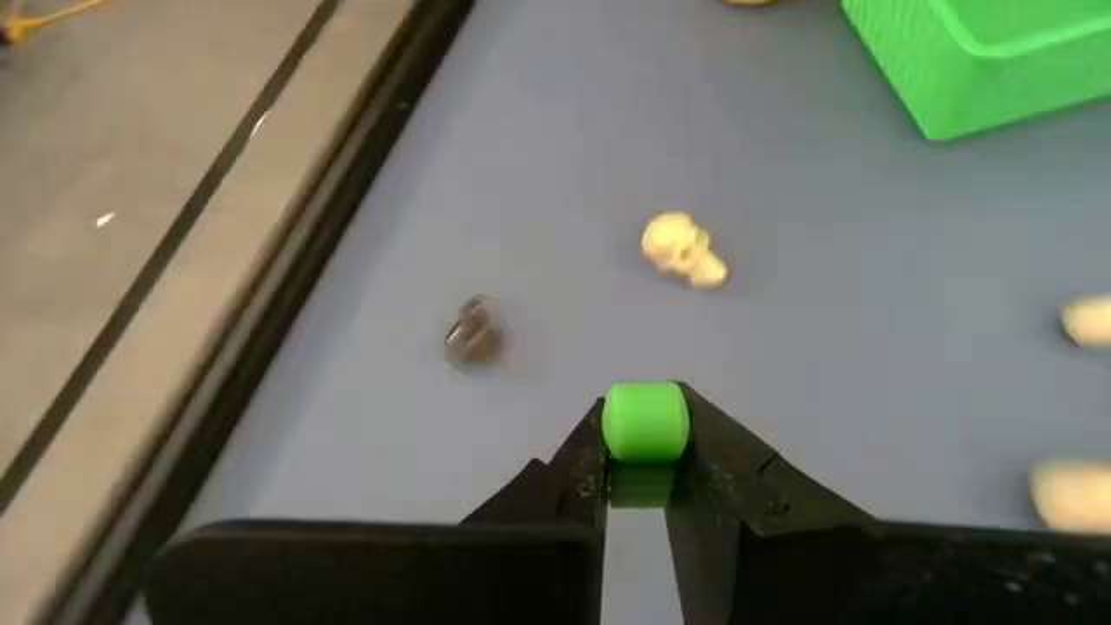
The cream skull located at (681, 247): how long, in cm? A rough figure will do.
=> 4 cm
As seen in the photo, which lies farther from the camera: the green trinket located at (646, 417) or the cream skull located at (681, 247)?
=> The cream skull
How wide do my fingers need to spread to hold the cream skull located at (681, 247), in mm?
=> 22 mm
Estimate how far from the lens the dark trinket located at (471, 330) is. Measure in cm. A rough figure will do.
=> 21 cm
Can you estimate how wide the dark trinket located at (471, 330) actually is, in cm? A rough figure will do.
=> 2 cm
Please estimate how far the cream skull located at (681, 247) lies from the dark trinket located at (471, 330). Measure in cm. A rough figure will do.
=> 9 cm
